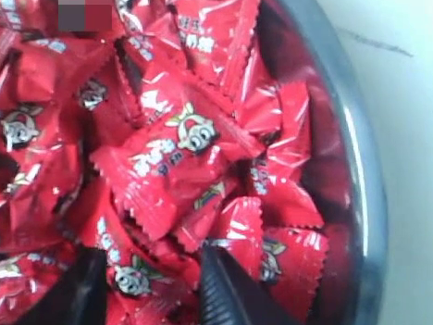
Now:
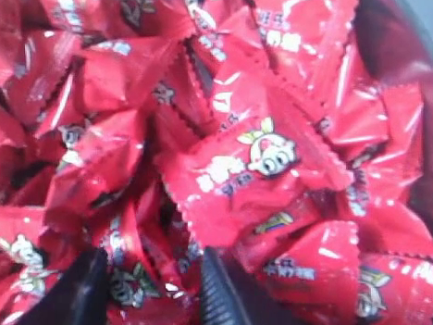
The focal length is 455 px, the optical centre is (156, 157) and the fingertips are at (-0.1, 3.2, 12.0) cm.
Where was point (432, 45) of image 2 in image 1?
[313, 51]
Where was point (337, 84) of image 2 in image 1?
[242, 82]
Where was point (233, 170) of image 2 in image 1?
[166, 151]
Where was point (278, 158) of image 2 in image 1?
[201, 135]
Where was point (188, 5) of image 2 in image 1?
[118, 9]
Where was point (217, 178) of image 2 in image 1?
[153, 160]
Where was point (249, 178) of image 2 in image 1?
[180, 156]
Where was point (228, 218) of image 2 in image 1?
[166, 197]
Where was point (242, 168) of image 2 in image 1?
[173, 147]
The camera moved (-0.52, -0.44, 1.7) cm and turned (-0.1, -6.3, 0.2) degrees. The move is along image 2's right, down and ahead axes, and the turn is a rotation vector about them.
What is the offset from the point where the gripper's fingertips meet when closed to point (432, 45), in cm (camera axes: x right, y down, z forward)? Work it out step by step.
Match in image 1: (313, 51)
Lens distortion: small
With the camera's turn undone = (313, 51) rotated by (0.1, 6.3, -0.2) degrees = (371, 45)
Disparity in x = 371 - 432 = -61 px
Pixels from centre = 371 - 156 = 215 px
Depth = (focal length * move right - pixels from centre * move ahead) / disparity = (455 * (-0.52) - 215 * 1.7) / (-61) = (-236.6 - 365.5) / (-61) = -602.1 / (-61) = 9.9 cm
Right of the camera = (x - centre x) * depth / focal length = (432 - 156) * 9.9 / 455 = 6.0 cm
Down from the camera = (y - centre y) * depth / focal length = (45 - 157) * 9.9 / 455 = -2.4 cm
From the fingertips = (right, down, depth) - fingertips = (6.0, -2.4, 9.9) - (-0.1, 3.2, 12.0) = (6.1, -5.6, -2.1) cm
Between the fingers? no
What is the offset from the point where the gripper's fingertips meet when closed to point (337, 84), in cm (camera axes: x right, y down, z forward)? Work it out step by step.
Match in image 1: (242, 82)
Lens distortion: small
With the camera's turn undone = (242, 82) rotated by (0.1, 6.3, -0.2) degrees = (295, 79)
Disparity in x = 295 - 337 = -42 px
Pixels from centre = 295 - 156 = 139 px
Depth = (focal length * move right - pixels from centre * move ahead) / disparity = (455 * (-0.52) - 139 * 1.7) / (-42) = (-236.6 - 236.3) / (-42) = -472.9 / (-42) = 11.3 cm
Right of the camera = (x - centre x) * depth / focal length = (337 - 156) * 11.3 / 455 = 4.5 cm
Down from the camera = (y - centre y) * depth / focal length = (84 - 157) * 11.3 / 455 = -1.8 cm
From the fingertips = (right, down, depth) - fingertips = (4.5, -1.8, 11.3) - (-0.1, 3.2, 12.0) = (4.6, -5.0, -0.7) cm
Between the fingers? no
